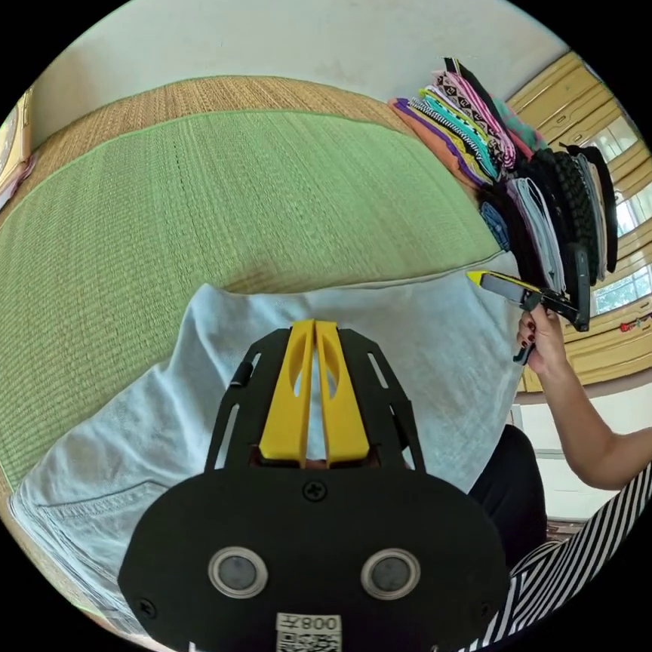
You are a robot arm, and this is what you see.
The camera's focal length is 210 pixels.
[request] Tell me the distance between the camera and the green mat located at 176,212. Use millimeters.
[reply] 144
[request] Estimate the distance between the camera and the spot at pixel 483,446. Use millimeters.
[reply] 203
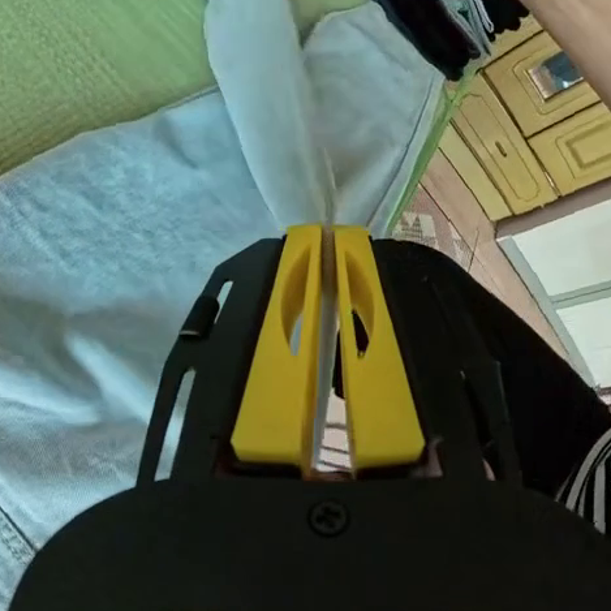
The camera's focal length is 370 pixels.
[request] Tell me the distance between the camera and the spot at pixel 470,9. Use millimeters.
[reply] 413
[request] Estimate the distance between the camera and the spot at pixel 280,386. Use millimeters.
[reply] 78
